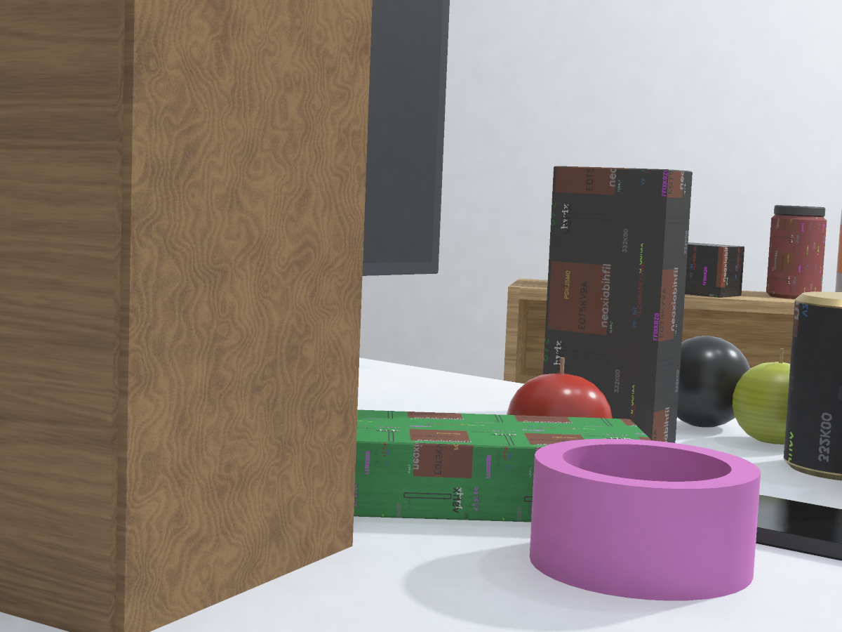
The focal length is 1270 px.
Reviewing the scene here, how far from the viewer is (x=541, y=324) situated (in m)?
2.12

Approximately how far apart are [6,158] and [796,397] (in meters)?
0.51

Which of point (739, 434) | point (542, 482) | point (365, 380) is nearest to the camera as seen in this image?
point (542, 482)

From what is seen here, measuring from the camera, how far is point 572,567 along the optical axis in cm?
54.5

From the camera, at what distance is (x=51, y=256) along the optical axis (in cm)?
45.9

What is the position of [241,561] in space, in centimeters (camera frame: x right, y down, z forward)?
(-7.3, 10.0, 51.7)

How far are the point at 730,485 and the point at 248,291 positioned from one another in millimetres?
219

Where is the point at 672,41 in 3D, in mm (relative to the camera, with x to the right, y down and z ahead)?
(635, -694, 3197)

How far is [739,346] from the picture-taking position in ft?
6.77

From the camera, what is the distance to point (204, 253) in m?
0.48

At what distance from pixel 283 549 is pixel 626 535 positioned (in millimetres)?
146

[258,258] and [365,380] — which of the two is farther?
[365,380]

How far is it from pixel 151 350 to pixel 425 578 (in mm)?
168

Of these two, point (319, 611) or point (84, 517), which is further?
point (319, 611)

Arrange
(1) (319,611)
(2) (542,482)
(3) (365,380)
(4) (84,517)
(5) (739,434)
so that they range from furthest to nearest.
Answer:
(3) (365,380) > (5) (739,434) > (2) (542,482) > (1) (319,611) > (4) (84,517)

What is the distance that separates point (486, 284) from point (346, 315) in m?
2.78

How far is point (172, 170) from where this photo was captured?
1.508ft

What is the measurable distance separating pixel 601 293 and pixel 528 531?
0.24 metres

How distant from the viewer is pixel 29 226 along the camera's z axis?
1.519 ft

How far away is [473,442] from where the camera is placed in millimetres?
648

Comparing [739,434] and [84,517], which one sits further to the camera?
[739,434]

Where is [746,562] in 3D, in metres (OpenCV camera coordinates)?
(0.142, 0.107, 0.551)

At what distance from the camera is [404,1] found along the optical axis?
41.96 inches
